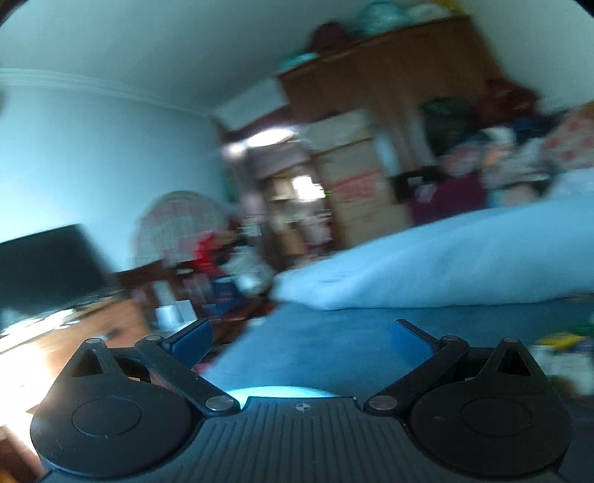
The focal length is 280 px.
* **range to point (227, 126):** 2.61 metres
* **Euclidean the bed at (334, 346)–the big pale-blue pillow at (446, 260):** 0.38 metres
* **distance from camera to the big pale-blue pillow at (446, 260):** 0.67 metres
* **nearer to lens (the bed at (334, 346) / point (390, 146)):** the bed at (334, 346)
